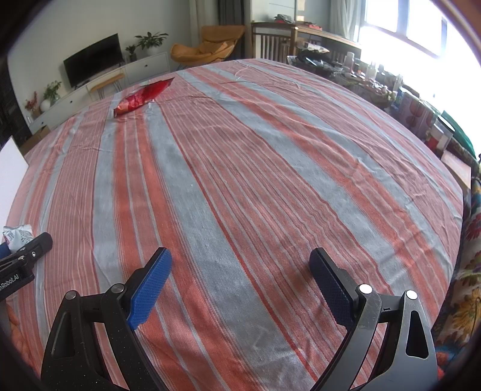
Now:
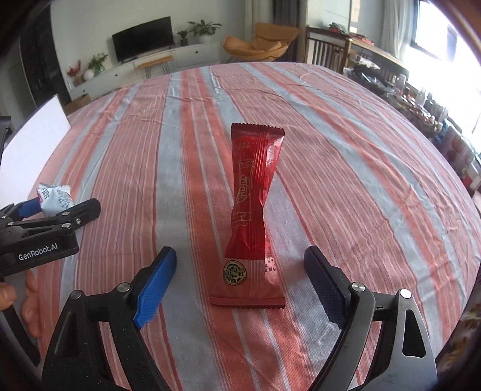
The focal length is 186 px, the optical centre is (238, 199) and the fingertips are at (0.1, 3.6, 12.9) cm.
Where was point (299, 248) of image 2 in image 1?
[217, 251]
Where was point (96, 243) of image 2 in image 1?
[55, 273]
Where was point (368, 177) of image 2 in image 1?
[301, 161]
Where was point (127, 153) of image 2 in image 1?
[71, 185]
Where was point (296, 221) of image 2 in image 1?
[213, 224]
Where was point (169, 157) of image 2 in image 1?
[103, 182]
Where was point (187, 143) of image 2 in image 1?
[117, 166]
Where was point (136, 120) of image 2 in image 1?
[79, 150]
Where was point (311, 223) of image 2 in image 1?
[229, 223]
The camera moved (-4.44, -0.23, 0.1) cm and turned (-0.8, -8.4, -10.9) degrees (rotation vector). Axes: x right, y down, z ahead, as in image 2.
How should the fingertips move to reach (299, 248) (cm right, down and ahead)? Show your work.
In image 1: (217, 251)
Lens distortion: small
With the camera's turn undone = (217, 251) rotated by (0.8, 8.4, 10.9) degrees = (235, 245)
Shift in x = 235 - 299 = -64 px
Pixels from centre = 235 - 238 = -3 px
Depth = (focal length × move right - pixels from centre × move ahead) / shift = (186 × (-4.44) - (-3) × 0.1) / (-64) = (-825.84 - (-0.3)) / (-64) = -825.54 / (-64) = 12.9 cm
Right of the camera ≈ 4.5 cm
Down from the camera ≈ 3.7 cm
Offset = (right, down, depth) - fingertips = (4.5, 3.7, 12.9) - (0.1, 3.6, 12.9) = (4.4, 0.1, 0.0) cm
Between the fingers? maybe
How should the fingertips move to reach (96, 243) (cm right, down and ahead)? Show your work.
In image 1: (55, 273)
Lens distortion: too large to triangulate
Depth ≈ 12.3 cm
Right of the camera ≈ -12.2 cm
Down from the camera ≈ 3.8 cm
Offset = (right, down, depth) - fingertips = (-12.2, 3.8, 12.3) - (0.1, 3.6, 12.9) = (-12.3, 0.2, -0.6) cm
Between the fingers? no
